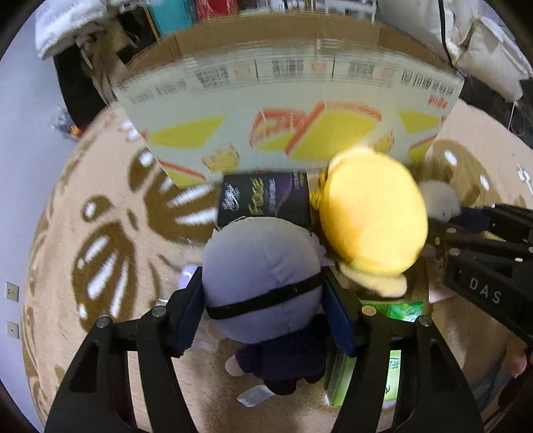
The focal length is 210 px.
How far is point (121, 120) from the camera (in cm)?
26.7
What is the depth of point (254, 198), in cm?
14.0
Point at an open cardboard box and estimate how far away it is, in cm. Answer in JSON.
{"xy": [286, 113], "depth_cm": 11.2}
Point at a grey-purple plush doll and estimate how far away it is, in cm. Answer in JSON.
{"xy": [263, 276], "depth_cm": 8.5}
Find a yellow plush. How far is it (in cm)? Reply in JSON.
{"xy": [372, 216], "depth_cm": 11.2}
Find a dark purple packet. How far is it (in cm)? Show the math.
Position in the image: (263, 200)
Opposite edges: (217, 200), (309, 200)
Span in pixels = 309 - 217 = 92 px
Actual span ≈ 6.3 cm
Distance = focal length * actual span / span in pixels = 210 * 6.3 / 92 = 14.4 cm
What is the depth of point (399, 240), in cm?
10.4
